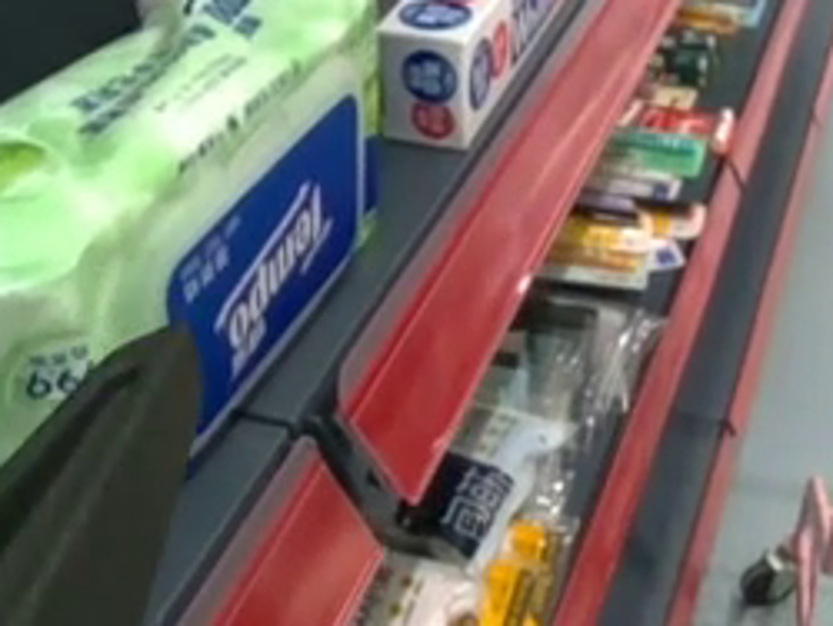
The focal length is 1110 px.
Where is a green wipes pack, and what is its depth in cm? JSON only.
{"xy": [138, 204], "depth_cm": 23.5}
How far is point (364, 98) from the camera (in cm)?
31.7
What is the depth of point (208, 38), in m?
0.273
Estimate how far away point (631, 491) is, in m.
0.877
